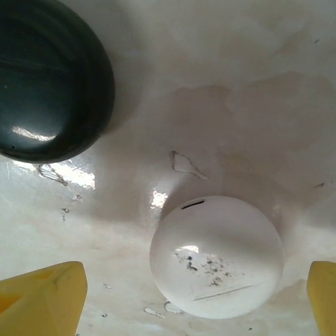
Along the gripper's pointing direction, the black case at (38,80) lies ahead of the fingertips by 0.8 cm.
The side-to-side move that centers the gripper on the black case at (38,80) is 4.3 cm to the left.
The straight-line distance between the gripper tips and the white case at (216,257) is 0.9 cm.
